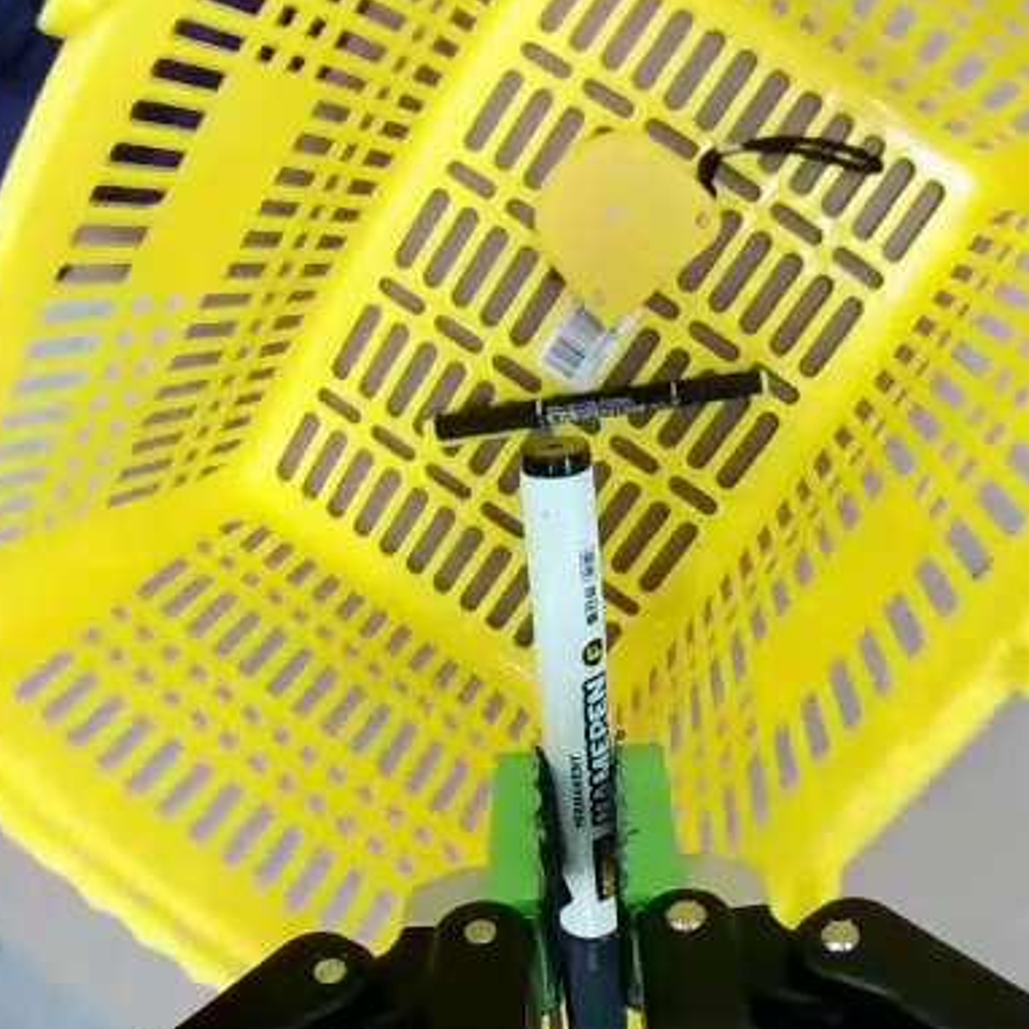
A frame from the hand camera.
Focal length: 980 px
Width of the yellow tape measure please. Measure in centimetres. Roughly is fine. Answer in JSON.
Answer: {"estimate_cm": 6}
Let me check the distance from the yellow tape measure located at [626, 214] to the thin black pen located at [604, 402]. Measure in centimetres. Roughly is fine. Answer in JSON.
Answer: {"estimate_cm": 7}
